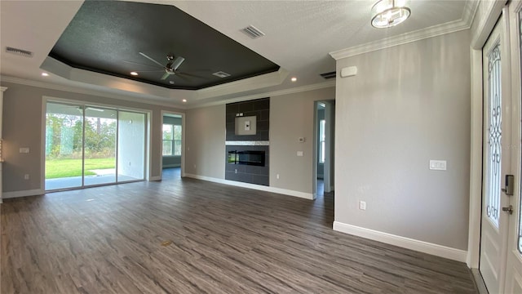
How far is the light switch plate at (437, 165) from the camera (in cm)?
261.7
